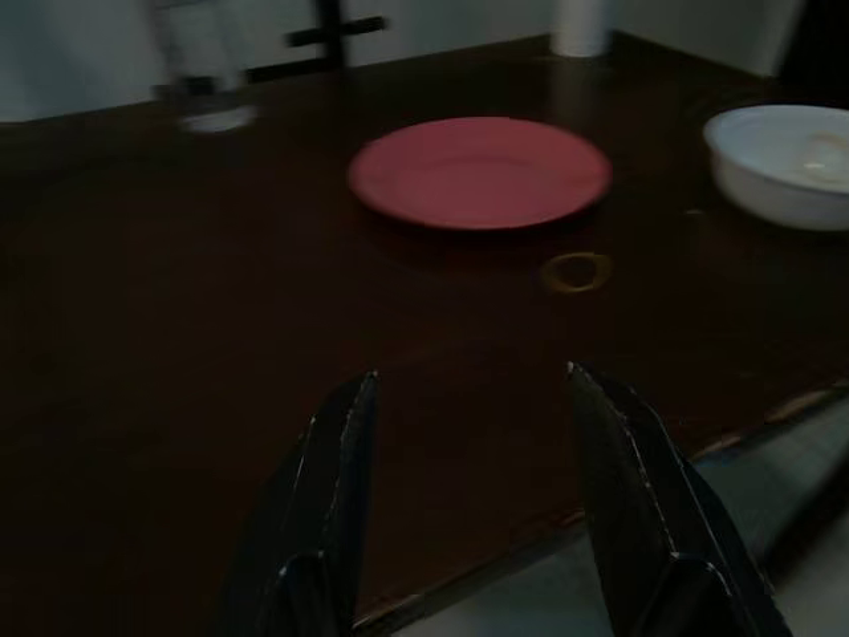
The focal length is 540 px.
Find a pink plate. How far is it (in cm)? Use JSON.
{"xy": [467, 173], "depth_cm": 47.9}
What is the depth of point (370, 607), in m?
0.208
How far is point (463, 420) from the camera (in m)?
0.273
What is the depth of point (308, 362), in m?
0.313
